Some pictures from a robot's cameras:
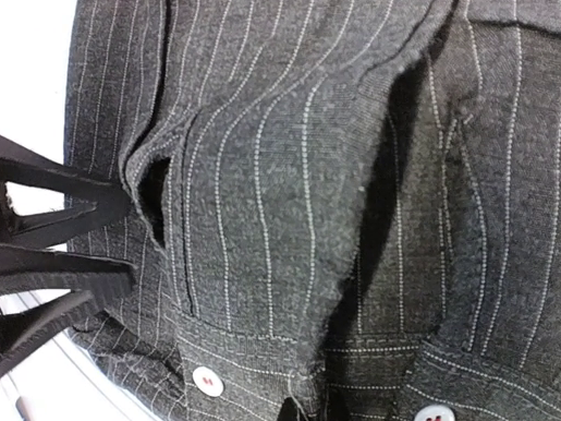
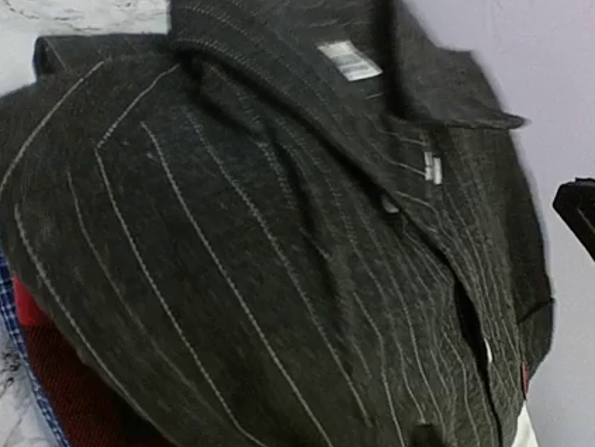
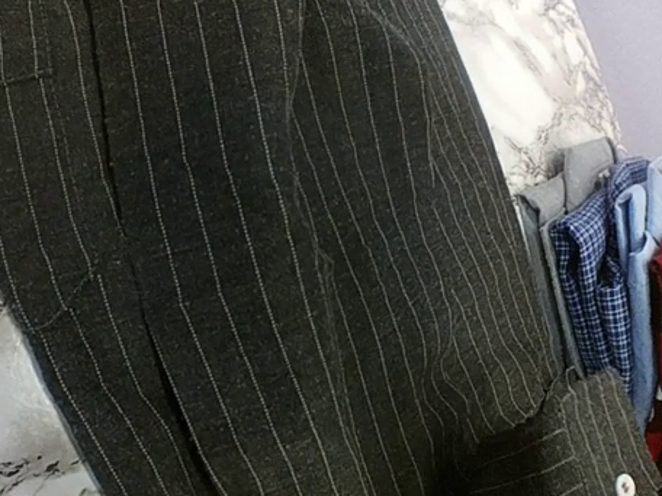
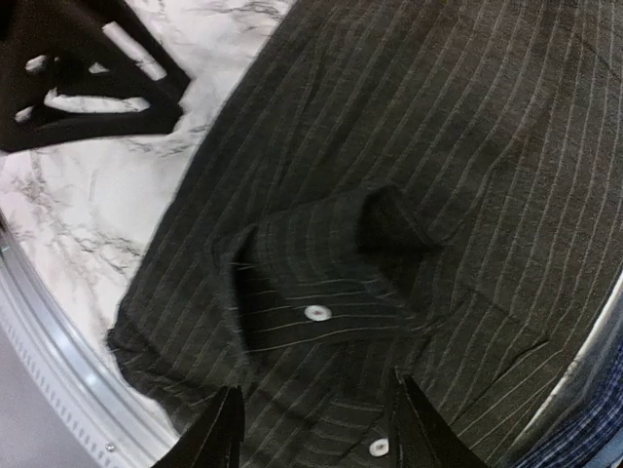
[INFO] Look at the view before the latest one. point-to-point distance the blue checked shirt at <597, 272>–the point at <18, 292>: 301 mm
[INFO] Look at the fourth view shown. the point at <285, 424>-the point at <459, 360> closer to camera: the point at <459, 360>
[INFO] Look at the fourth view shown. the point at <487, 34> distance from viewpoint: 153 mm
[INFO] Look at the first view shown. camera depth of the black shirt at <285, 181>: 84 mm
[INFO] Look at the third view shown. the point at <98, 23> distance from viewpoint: 135 mm
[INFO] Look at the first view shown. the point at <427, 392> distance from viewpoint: 84 mm
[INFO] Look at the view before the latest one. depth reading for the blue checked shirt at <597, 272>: 278 mm
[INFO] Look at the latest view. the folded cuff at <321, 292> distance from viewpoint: 153 mm
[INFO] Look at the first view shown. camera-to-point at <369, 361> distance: 92 mm
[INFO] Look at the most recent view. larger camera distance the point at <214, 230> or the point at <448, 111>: the point at <214, 230>
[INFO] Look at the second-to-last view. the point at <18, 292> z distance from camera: 109 mm
